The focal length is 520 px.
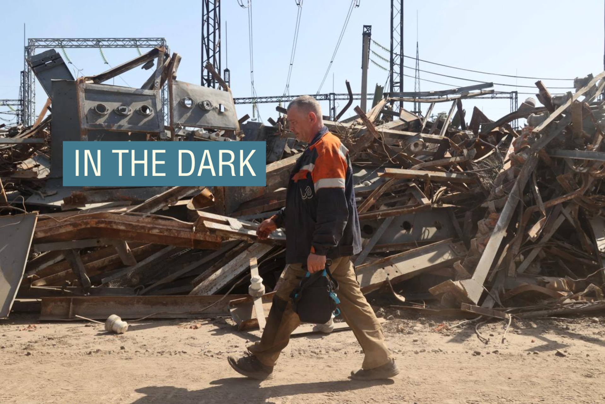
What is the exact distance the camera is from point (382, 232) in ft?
21.5

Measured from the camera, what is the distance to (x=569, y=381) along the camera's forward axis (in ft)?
11.3

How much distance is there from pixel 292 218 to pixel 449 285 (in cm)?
228

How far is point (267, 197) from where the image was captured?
23.3 ft

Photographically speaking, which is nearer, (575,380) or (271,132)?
(575,380)

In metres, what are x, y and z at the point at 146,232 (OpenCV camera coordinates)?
(-1.71, 0.34, 5.74)

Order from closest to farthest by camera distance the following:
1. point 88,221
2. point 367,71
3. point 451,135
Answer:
point 88,221 < point 451,135 < point 367,71

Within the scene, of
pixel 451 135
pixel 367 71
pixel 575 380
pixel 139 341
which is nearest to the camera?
pixel 575 380

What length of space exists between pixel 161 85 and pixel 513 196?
18.0 feet

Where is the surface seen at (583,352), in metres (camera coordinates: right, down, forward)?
(2.18, 1.17, 4.07)

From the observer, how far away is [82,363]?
13.1 feet

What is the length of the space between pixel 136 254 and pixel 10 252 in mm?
1407

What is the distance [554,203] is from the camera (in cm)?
608

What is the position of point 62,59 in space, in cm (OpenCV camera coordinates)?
(-488, -289, 1062)

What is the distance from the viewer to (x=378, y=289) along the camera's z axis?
5.84 meters

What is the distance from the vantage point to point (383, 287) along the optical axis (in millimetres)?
5785

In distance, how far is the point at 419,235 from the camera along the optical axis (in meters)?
6.73

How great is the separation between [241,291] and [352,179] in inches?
132

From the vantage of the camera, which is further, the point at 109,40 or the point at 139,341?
the point at 109,40

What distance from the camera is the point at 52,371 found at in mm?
3791

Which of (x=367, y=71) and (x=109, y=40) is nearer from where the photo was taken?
(x=367, y=71)

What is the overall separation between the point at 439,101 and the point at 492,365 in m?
7.09

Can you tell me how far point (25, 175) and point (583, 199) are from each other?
27.0 feet
